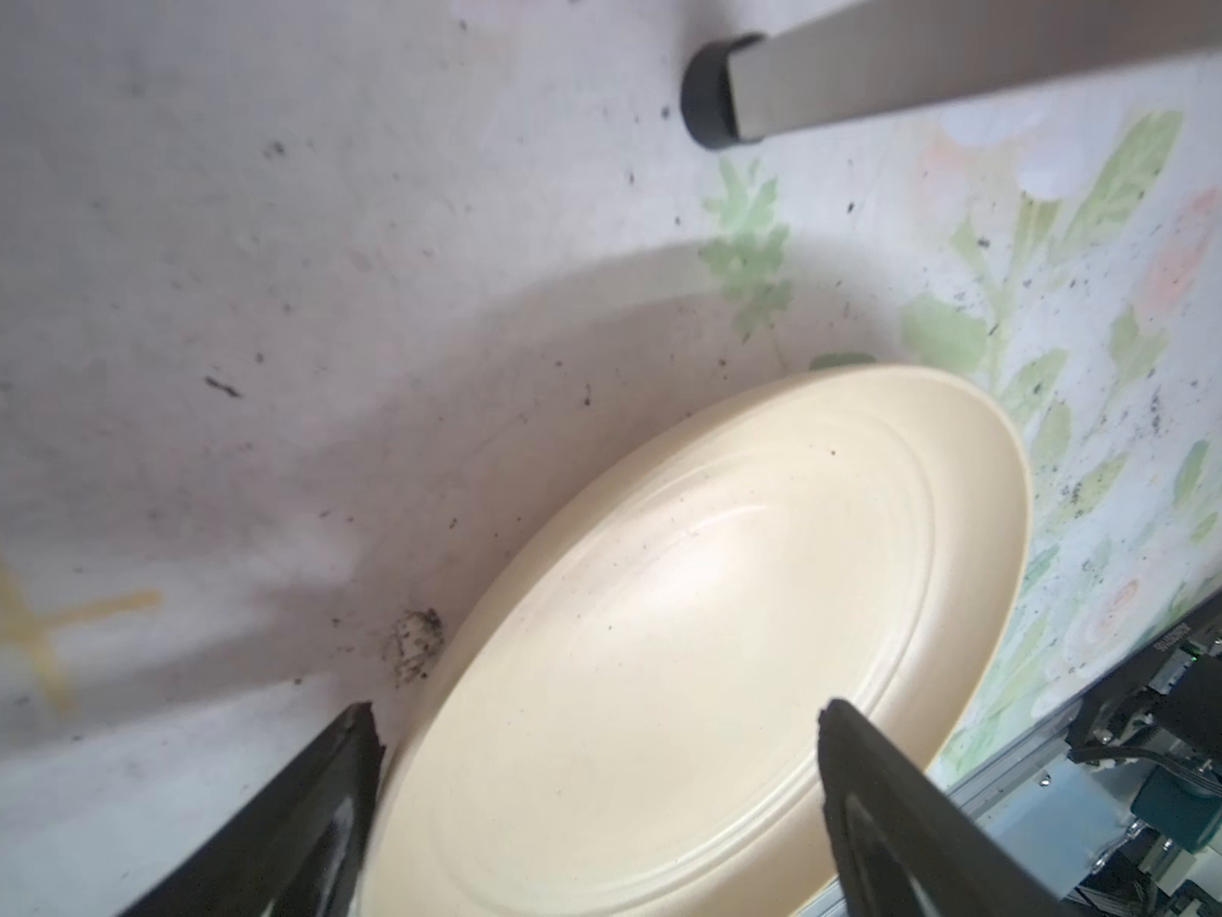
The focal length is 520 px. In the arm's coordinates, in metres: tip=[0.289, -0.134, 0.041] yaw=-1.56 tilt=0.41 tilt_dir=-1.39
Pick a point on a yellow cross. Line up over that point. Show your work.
Yellow cross: pixel (21, 628)
Spot straight below the gripper: (551, 635)
Error right in the picture ≈ -0.083 m
Error up in the picture ≈ 0.028 m
Picture right, in the arm's axes = (cos(yaw), sin(yaw)) = (cos(-1.56), sin(-1.56)) = (0.011, -1.000)
Picture up, in the arm's axes = (-sin(yaw), cos(yaw)) = (1.000, 0.011)
Move = error right × picture right + error up × picture up = -0.083 × (0.011, -1.000) + 0.028 × (1.000, 0.011) = (0.027, 0.083) m
Target = tip + move = (0.289, -0.134) + (0.027, 0.083) = (0.316, -0.051) m
Distance to move = √(0.027² + 0.083²) = 0.087 m
Lined up to begin with (within 0.02 m)? 0.087 ≥ 0.02, so no
